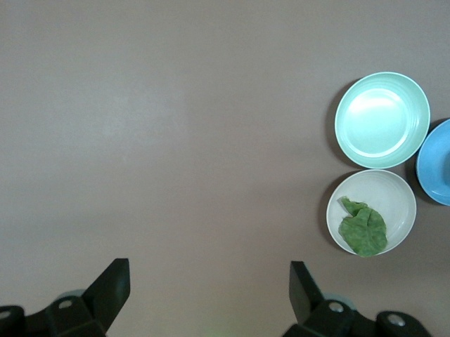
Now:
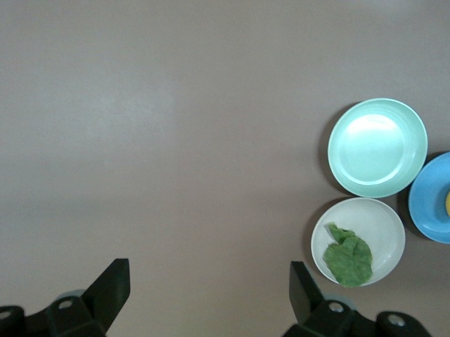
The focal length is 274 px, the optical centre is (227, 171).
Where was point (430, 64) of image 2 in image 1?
[426, 35]
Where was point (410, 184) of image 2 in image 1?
[417, 153]
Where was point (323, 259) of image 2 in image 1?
[339, 232]
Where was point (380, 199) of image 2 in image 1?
[389, 169]
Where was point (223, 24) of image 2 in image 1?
[224, 15]
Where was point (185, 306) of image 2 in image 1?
[210, 290]
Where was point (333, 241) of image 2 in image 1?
[347, 214]
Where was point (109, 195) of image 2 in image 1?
[129, 190]
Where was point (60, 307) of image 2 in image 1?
on the gripper
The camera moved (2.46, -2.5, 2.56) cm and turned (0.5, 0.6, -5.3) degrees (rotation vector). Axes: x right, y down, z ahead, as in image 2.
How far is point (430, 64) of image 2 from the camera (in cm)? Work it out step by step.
Match in image 1: (426, 35)
Lens distortion: small
With the camera's turn undone = (426, 35) rotated by (-0.5, -0.6, 5.3) degrees = (432, 58)
Shift in y = 58 - 64 = -6 px, too small to triangulate
Depth ≈ 53.6 cm
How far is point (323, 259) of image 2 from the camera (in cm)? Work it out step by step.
Match in image 1: (339, 232)
Lens distortion: small
With the camera's turn undone = (339, 232) rotated by (-0.5, -0.6, 5.3) degrees = (330, 244)
Shift in y = 244 - 259 = -15 px
Pixels from centre = 244 - 171 = 73 px
Depth = (focal length * move down - pixels from centre * move ahead) / shift = (274 * (-2.5) - 73 * 2.56) / (-15) = (-685 - 186.88) / (-15) = -871.88 / (-15) = 58.1 cm
